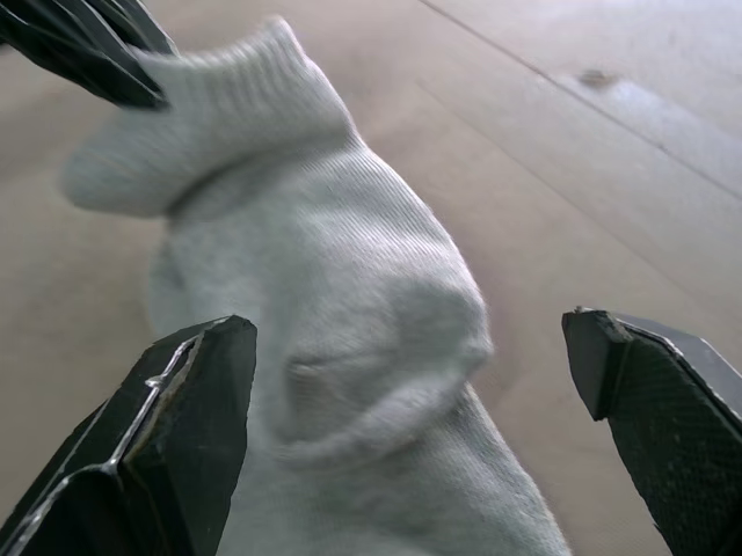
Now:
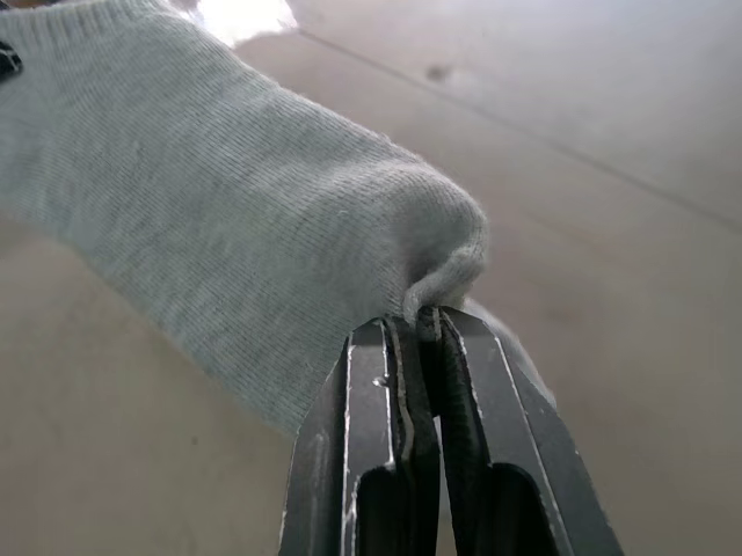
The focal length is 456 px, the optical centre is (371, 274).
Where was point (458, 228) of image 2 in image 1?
moved
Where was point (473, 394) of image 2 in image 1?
on the gripper
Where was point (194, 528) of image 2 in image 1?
out of view
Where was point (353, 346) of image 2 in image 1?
on the gripper
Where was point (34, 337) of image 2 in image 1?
out of view
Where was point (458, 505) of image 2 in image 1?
on the gripper
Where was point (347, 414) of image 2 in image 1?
on the gripper
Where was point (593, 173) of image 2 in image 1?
out of view
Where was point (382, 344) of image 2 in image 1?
on the gripper
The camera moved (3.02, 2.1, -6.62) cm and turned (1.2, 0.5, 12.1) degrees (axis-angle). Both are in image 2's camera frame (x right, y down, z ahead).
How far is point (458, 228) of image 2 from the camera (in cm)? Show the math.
Match in image 1: it moved, so can't triangulate
Depth by eye ≈ 10.3 cm
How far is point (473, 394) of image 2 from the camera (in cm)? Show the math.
Match in image 1: it moves with the camera, so can't triangulate
Depth by eye ≈ 6.5 cm
